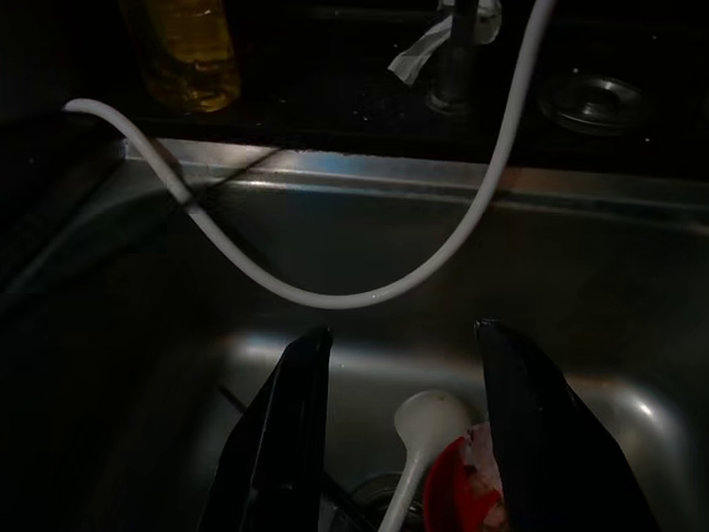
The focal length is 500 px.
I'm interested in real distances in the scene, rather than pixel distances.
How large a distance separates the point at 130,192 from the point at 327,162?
0.148 m

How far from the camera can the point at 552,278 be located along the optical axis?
1.238 feet

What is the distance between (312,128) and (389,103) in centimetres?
6.5

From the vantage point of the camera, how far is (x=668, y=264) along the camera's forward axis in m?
0.344

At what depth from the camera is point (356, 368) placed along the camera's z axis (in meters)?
0.456

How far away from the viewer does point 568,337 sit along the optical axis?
411 mm

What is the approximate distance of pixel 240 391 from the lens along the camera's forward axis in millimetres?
459

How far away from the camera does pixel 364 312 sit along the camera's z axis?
428 mm

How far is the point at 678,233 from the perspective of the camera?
1.088ft

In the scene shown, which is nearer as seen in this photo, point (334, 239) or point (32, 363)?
point (32, 363)

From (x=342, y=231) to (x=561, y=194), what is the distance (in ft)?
0.527

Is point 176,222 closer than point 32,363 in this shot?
No

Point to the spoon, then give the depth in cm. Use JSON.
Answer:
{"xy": [421, 428], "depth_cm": 40.0}

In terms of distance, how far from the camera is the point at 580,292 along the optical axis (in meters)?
0.379

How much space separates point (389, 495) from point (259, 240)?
0.229 m

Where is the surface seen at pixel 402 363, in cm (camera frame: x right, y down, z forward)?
(4.3, 8.7, 44.9)

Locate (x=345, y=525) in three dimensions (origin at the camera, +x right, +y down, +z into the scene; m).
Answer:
(-0.007, 0.202, 0.390)
